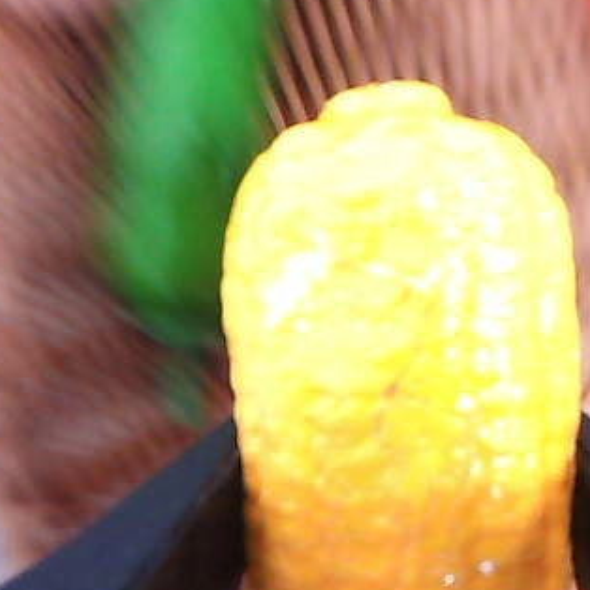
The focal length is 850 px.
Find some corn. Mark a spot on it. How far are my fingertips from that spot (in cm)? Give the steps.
Where the fingertips would meet: at (415, 433), depth ≈ 12.3 cm
Corn: at (406, 378), depth ≈ 9.3 cm
Ahead = object depth - fingertip depth = 9.3 - 12.3 = -3.0 cm
Right of the fingertips ≈ -0.1 cm
Down from the fingertips ≈ -1.3 cm
Straight-line distance = √(ahead² + right² + down²) = √((-3.0)² + (-0.1)² + (-1.3)²) = 3.3 cm
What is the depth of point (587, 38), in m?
0.186
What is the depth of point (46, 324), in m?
0.166
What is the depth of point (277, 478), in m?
0.098
